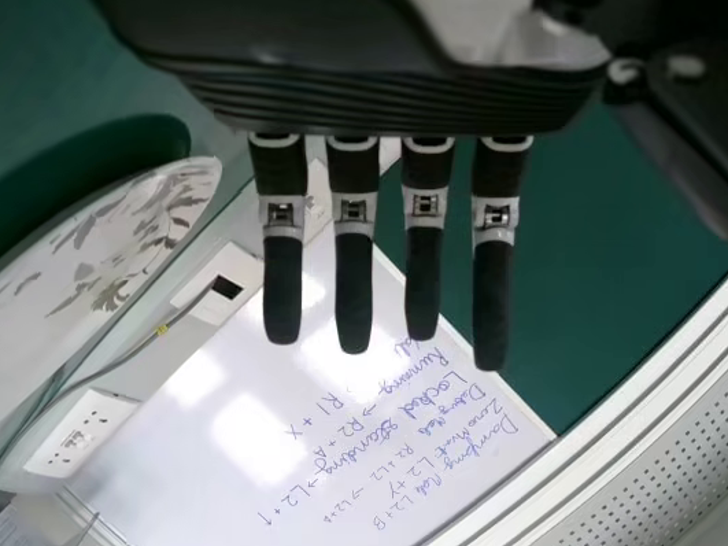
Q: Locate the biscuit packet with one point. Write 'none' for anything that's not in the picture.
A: none
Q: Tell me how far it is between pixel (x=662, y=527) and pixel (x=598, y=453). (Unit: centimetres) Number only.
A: 23.7
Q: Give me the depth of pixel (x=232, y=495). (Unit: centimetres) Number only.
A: 73.8
